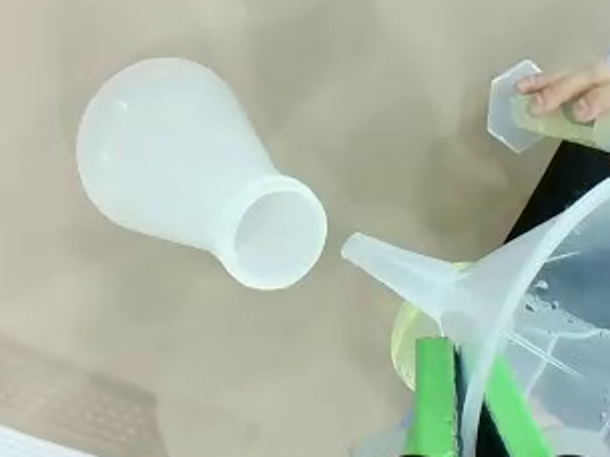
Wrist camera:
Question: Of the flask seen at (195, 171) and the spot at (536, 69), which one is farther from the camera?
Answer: It's the spot at (536, 69).

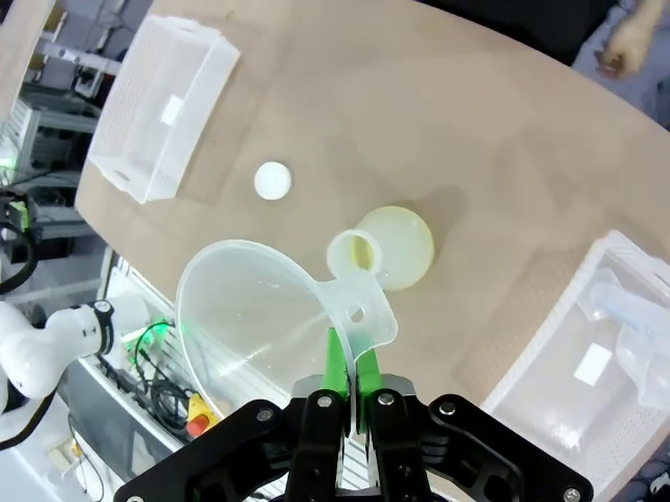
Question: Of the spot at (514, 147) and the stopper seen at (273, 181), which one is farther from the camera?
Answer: It's the stopper seen at (273, 181).

